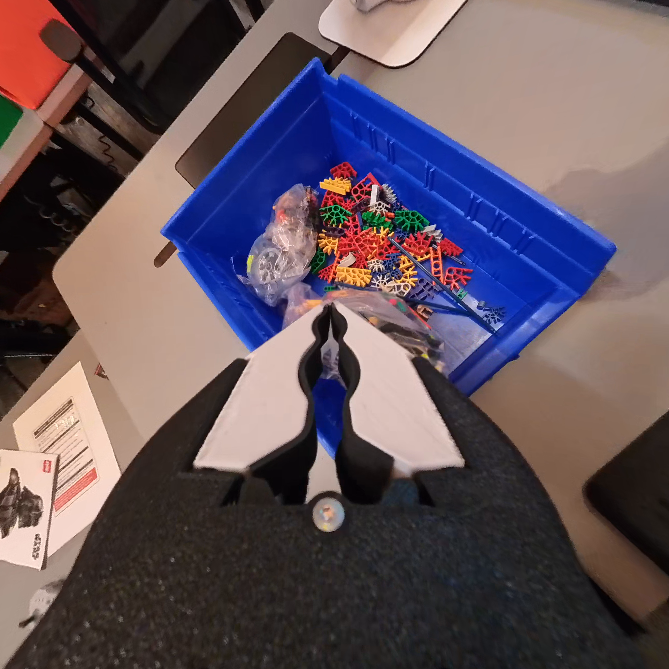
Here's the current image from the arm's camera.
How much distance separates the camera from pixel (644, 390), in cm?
22.7cm or so.
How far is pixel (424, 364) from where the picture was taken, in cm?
Roughly 9.2cm from the viewpoint.
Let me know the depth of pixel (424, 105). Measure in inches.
12.7in from the camera.
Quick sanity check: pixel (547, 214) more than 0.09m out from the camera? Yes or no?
yes
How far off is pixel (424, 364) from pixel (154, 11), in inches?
It's about 56.6in.
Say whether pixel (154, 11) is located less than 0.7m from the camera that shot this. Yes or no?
no
